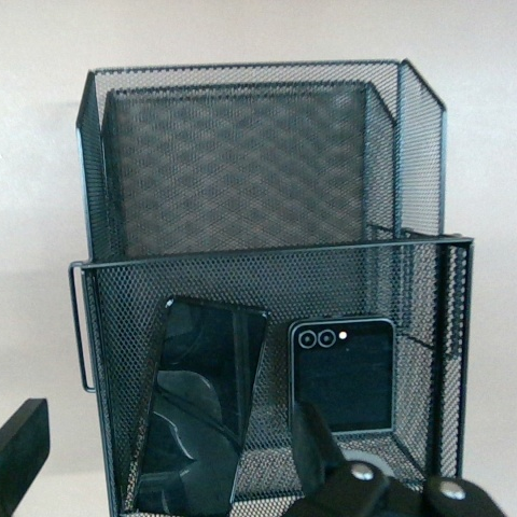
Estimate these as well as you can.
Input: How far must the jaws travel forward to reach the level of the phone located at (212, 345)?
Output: 115 mm
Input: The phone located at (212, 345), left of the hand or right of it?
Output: Right
